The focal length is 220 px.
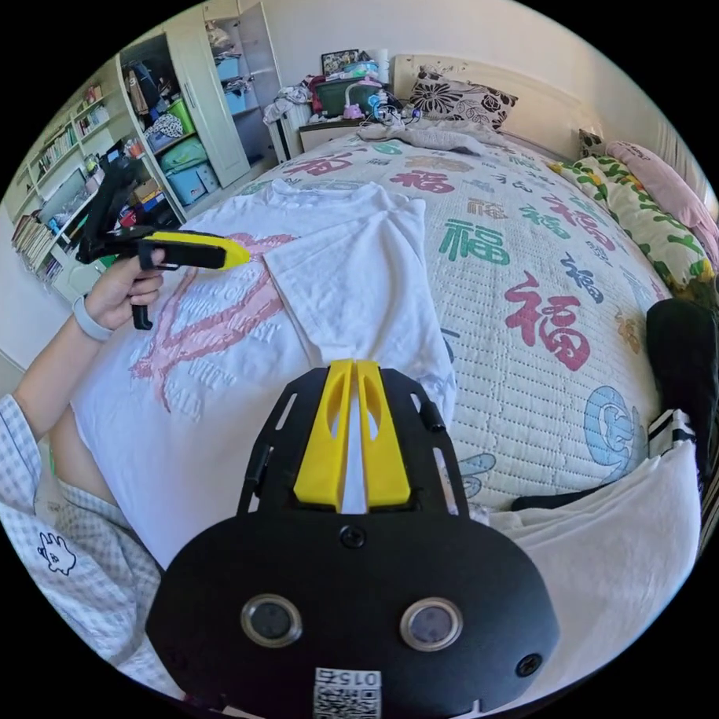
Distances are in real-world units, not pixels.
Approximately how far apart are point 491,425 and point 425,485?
12.1cm

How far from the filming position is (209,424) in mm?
170

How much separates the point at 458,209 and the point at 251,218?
0.356 m

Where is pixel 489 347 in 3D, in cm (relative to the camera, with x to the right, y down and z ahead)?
(11.5, -1.1, 17.7)

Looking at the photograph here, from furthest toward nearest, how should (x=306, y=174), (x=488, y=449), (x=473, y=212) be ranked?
(x=306, y=174) → (x=473, y=212) → (x=488, y=449)

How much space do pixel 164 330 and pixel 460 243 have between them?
0.410 meters

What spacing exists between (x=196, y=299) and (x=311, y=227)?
0.189m

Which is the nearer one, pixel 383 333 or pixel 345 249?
pixel 383 333

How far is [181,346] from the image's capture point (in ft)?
0.706

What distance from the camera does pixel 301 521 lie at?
0.046 meters

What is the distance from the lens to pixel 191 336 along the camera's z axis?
21.9cm

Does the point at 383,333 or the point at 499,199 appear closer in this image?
the point at 383,333

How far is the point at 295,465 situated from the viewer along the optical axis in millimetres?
65

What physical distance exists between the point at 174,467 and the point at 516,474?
0.298 meters

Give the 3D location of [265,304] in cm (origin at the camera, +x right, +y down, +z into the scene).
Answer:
(-10.1, -6.0, 22.2)

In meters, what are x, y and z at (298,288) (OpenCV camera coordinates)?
(-0.066, -0.076, 0.226)

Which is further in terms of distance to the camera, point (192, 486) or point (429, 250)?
point (429, 250)

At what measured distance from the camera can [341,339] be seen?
0.193 metres

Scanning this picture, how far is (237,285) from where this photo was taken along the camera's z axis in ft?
0.796

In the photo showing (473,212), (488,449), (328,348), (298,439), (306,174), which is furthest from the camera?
(306,174)

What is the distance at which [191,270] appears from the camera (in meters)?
0.284

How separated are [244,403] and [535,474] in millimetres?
248

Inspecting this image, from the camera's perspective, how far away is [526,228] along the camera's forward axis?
0.850 ft
